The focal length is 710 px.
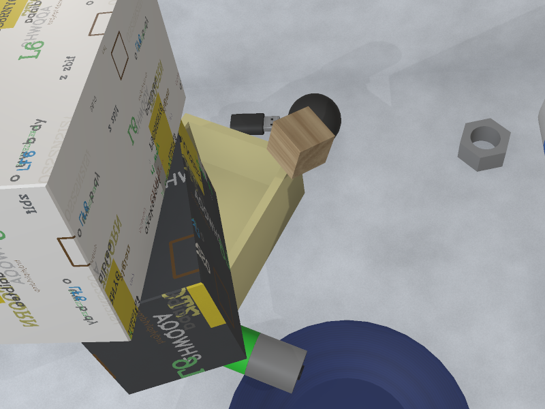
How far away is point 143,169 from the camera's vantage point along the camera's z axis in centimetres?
34.2

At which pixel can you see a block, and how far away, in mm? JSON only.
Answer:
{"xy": [300, 142], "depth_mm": 443}

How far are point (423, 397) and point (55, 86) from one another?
273mm

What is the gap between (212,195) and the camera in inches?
17.98

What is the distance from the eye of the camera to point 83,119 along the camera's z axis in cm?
27.4

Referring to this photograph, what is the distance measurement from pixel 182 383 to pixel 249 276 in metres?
0.080

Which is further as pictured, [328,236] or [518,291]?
[328,236]

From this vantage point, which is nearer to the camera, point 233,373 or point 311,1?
point 233,373

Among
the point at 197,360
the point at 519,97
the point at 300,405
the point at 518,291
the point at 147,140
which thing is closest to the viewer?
the point at 147,140

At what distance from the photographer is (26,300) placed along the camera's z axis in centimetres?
29.4

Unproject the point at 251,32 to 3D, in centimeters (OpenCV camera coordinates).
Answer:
(-1.6, -12.9, 53.3)

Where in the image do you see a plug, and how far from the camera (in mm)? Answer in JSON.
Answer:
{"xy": [252, 123], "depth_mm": 545}

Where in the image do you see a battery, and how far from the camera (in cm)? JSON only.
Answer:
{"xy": [270, 360], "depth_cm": 40.5}

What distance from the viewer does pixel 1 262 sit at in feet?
0.903

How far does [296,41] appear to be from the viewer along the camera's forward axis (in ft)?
1.774

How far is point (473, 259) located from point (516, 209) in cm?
5.0

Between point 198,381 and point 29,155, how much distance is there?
0.780 feet

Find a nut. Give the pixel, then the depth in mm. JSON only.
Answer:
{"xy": [486, 134], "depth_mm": 518}

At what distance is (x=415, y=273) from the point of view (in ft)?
1.552

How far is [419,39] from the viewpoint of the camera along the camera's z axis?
0.536 metres

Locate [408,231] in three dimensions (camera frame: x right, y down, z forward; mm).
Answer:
(94, 19, 491)
